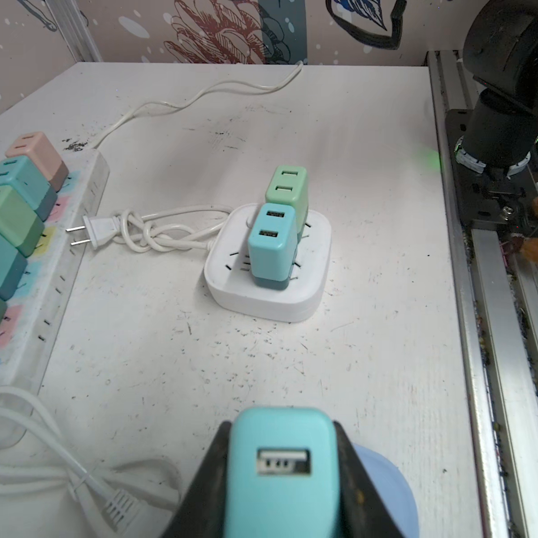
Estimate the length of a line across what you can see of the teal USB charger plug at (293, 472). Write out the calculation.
Real size ≈ 2.5 cm
Endpoints: (226, 472), (339, 472)
Apparent size = 339 - 226 = 113 px
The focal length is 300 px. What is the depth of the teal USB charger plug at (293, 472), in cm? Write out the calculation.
Depth = focal length × real size / apparent size = 300 × 2.5 / 113 = 6.6 cm
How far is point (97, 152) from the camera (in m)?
0.367
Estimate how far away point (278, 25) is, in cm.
56.1
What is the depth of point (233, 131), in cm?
42.7
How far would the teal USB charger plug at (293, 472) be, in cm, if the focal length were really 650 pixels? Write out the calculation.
Depth = focal length × real size / apparent size = 650 × 2.5 / 113 = 14.4 cm
